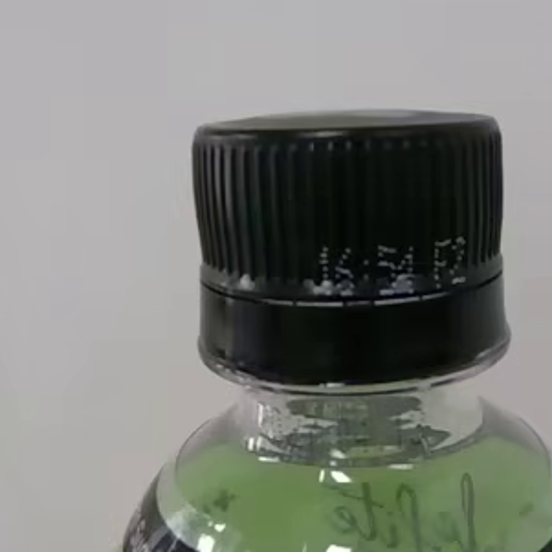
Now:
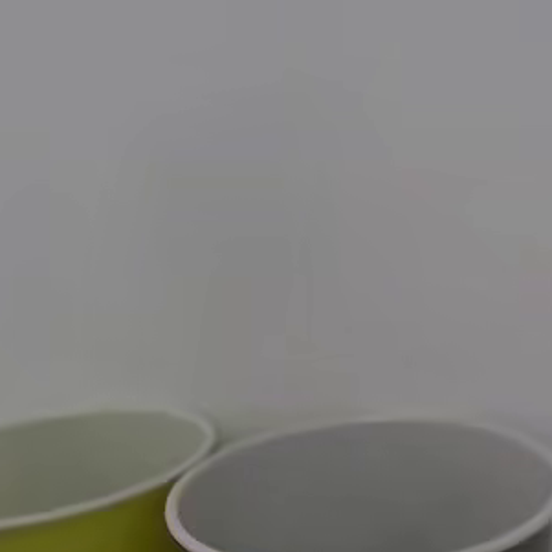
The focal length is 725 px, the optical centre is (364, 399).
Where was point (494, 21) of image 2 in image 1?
out of view
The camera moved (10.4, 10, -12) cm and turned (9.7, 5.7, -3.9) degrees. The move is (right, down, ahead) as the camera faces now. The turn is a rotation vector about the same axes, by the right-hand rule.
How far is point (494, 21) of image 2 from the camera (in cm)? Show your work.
Match in image 1: out of view, so can't triangulate
Depth ≈ 39.6 cm
